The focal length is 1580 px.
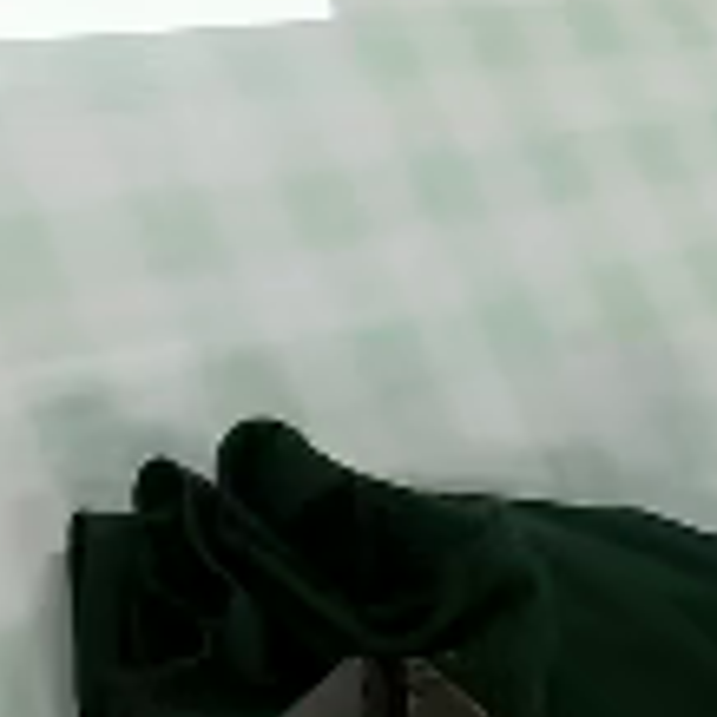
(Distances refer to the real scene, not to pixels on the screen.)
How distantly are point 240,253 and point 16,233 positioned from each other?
0.326 ft

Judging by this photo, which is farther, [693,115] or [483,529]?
[693,115]

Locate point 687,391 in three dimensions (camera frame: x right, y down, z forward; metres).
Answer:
(0.165, 0.016, 0.792)

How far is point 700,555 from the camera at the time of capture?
27.73 inches

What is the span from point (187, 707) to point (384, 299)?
230 mm

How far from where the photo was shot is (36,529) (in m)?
0.577

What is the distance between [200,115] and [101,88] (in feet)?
0.152

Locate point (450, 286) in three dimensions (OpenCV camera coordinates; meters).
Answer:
(0.043, -0.034, 0.739)

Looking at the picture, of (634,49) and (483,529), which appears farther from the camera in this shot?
(634,49)

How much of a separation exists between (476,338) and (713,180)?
0.224 meters

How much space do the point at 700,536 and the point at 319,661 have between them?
215 millimetres

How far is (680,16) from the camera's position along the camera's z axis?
3.060ft

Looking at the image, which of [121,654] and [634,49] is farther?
[634,49]

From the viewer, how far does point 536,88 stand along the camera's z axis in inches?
32.88

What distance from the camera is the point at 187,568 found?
0.588 meters

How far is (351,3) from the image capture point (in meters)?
0.792

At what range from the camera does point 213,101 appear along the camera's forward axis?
0.715m

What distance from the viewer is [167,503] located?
1.951 feet

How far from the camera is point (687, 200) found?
2.820 ft

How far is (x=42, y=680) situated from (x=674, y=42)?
55.3 centimetres

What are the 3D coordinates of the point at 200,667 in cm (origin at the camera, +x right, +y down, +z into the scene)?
(-5.7, 11.2, 57.1)
